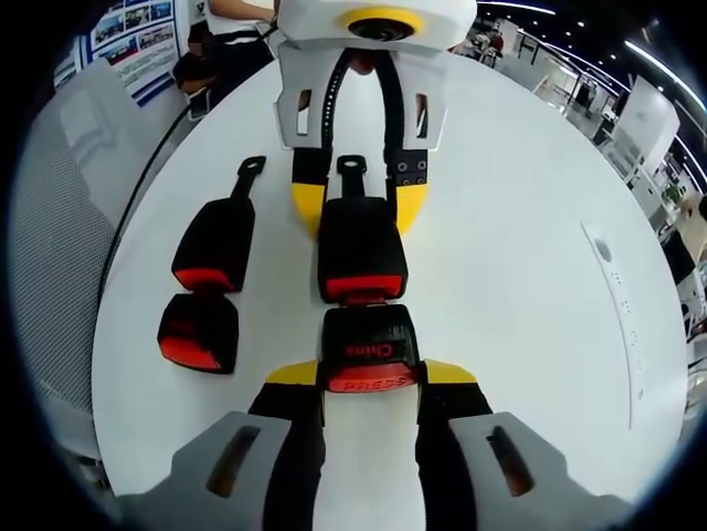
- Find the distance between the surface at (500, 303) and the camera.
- 6.2 inches.
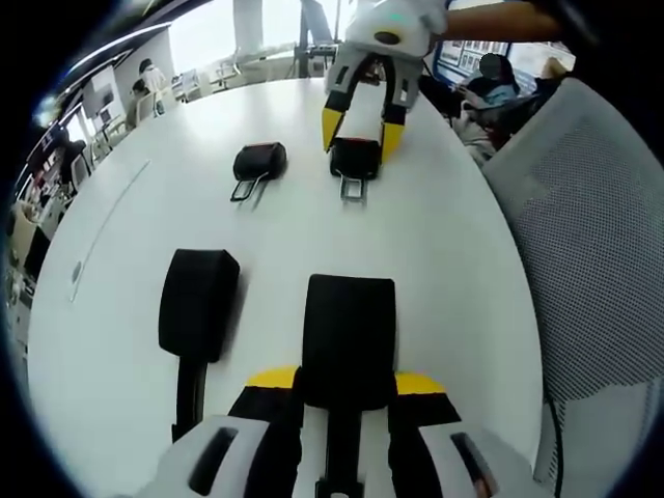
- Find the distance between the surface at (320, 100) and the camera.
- 13.3 inches.
